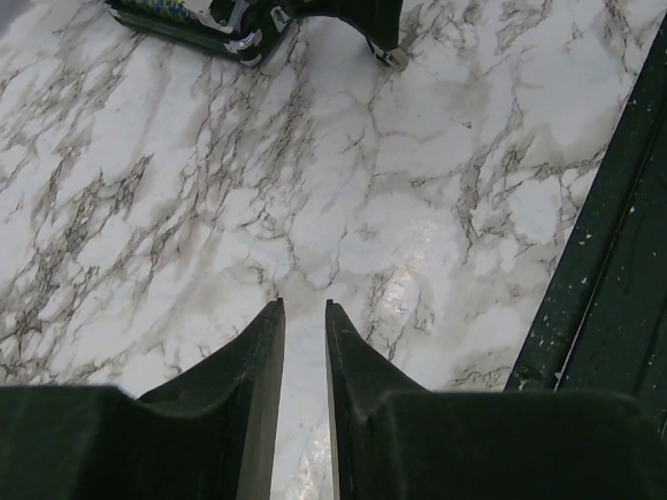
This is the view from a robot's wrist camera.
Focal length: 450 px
What's the range from the camera to the point at (554,76)? Report lengths in centimetres.
39.2

what depth is the point at (375,341) at
Report lengths in centimetres.
33.6

Which is nearer in depth, the point at (159,28) or the point at (524,336)?
point at (524,336)

What's the spatial distance between the point at (629,179) and the point at (159,28)? Report lengths in centimetres.
47.1

how far away is the point at (107,162) from the camera in this shot
Report lengths in centimetres.
45.3

How far into the scene is the point at (629,179), counting from the camera? Report lengths in centimetres.
34.8

Compute the depth of the point at (92,328) in camera coordinates. Report lengths in centimetres.
38.5

